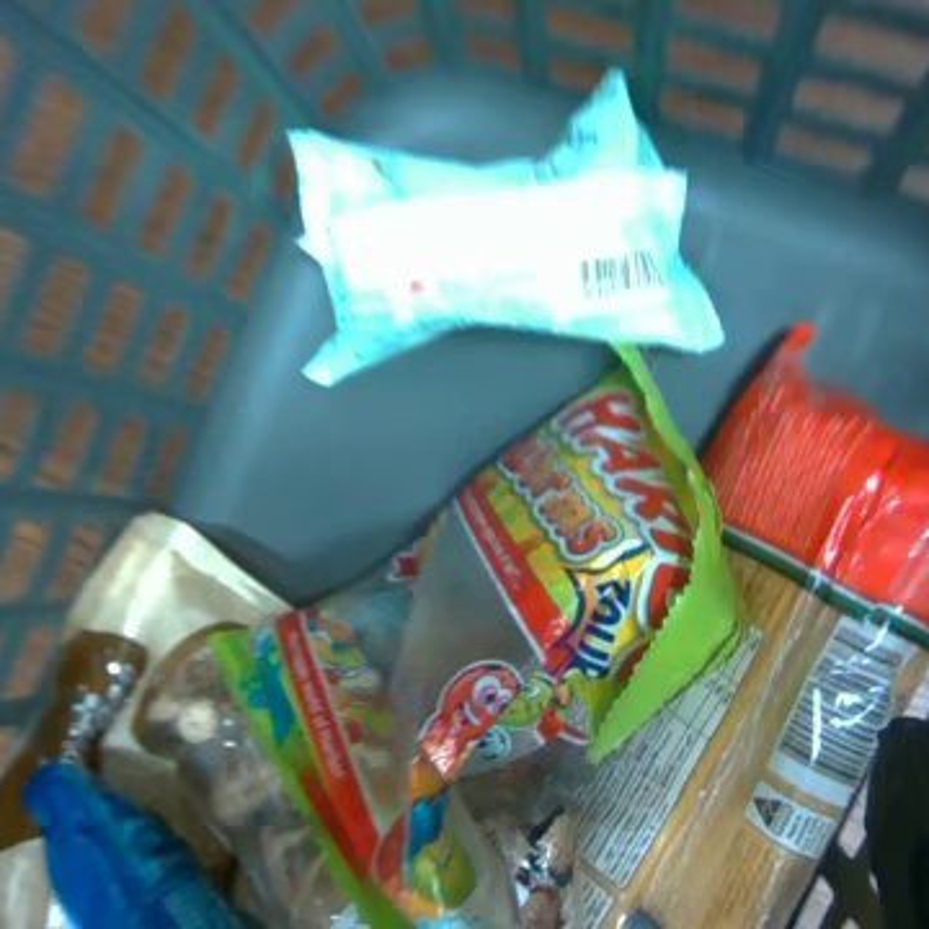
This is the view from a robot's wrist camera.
Q1. From the camera's view, can you rule out the printed label seen at (801, 749) being to the right of the barcode seen at (625, 272)?
Options: no | yes
A1. no

Q2. Reading the camera's view from left to right, is the gripper reached after the red packet seen at (878, 491)?
Options: no | yes
A2. no

Q3. In a horizontally flipped copy of this photo, which side would the printed label seen at (801, 749) be on compared with the barcode seen at (625, 272), right or left?
Options: right | left
A3. left

Q4. Compared with the red packet seen at (878, 491), does the printed label seen at (801, 749) have more room between it and the photo's bottom edge?
Options: yes | no
A4. no

